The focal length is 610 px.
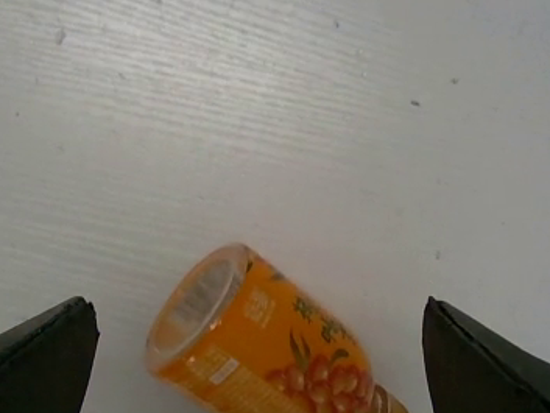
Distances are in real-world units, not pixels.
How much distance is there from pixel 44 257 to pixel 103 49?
0.323 feet

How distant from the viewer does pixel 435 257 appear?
0.30 m

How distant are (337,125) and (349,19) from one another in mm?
49

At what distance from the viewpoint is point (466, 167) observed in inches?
11.66

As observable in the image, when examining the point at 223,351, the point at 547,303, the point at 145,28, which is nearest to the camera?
the point at 223,351

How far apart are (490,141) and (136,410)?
0.703 feet

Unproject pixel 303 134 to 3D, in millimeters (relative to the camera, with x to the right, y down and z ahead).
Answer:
(13, -33, 288)

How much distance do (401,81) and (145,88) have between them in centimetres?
11.9

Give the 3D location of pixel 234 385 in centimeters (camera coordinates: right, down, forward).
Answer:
(-1.5, 6.5, 22.0)

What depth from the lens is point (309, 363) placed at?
0.23 metres

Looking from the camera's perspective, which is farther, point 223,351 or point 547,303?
point 547,303

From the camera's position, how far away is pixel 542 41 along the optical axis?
297 mm

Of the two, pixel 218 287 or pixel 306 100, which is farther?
pixel 306 100

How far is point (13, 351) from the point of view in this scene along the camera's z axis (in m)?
0.10

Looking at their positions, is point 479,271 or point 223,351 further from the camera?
point 479,271

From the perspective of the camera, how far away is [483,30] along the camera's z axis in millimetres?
294

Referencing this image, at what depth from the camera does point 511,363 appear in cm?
9.8

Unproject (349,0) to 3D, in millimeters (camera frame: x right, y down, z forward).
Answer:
(35, -95, 287)

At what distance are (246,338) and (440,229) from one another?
0.411ft

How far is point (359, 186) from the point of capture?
29.2cm

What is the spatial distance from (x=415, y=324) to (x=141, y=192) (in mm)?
147

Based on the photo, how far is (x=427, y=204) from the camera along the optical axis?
0.29 m

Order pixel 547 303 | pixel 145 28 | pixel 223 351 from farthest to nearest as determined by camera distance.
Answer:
pixel 547 303 → pixel 145 28 → pixel 223 351
